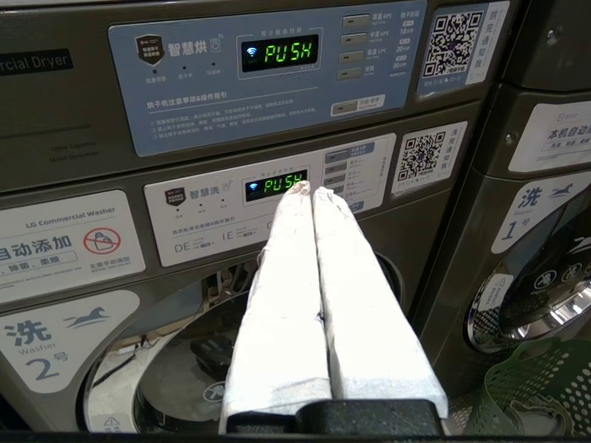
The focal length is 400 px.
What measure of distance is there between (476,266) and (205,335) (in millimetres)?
489

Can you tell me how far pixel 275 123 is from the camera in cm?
37.9

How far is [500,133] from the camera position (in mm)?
583

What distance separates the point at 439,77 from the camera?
17.62 inches

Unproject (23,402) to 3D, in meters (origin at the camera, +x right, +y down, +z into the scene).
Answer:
(-0.343, 0.228, 0.482)

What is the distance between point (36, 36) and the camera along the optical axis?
0.260 meters

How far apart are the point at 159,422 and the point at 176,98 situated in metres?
0.526

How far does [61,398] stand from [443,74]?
1.983 ft

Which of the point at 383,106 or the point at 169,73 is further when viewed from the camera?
the point at 383,106

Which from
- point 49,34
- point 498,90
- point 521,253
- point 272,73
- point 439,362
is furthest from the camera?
point 439,362

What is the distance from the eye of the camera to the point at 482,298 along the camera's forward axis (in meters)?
0.801

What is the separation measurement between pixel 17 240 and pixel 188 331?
25.2 cm

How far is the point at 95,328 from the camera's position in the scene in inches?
17.37

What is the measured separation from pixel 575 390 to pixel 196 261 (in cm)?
117.2

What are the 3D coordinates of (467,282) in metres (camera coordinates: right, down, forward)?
(0.317, 0.113, 0.763)

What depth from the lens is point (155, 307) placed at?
472 millimetres

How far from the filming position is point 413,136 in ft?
1.594

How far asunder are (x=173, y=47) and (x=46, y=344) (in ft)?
1.148

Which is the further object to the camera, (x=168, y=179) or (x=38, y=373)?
(x=38, y=373)

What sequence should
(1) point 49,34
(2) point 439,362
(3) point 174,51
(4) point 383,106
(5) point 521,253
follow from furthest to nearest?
(2) point 439,362, (5) point 521,253, (4) point 383,106, (3) point 174,51, (1) point 49,34

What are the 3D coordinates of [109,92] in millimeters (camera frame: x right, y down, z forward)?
(-142, -99, 300)

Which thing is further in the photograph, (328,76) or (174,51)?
(328,76)

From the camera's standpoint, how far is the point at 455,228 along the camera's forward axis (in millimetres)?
705
